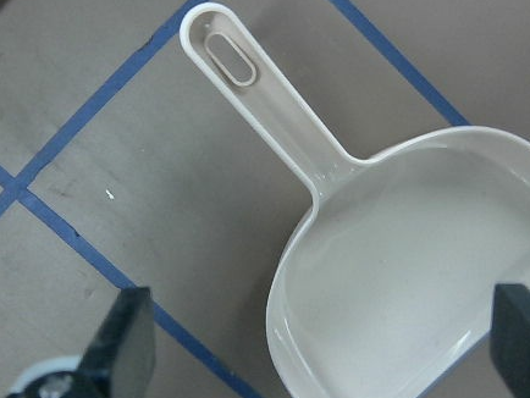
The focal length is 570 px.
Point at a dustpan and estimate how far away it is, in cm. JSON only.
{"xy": [418, 276], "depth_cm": 39.1}
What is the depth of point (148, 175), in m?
0.379
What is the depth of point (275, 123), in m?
0.368
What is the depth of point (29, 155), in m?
0.374
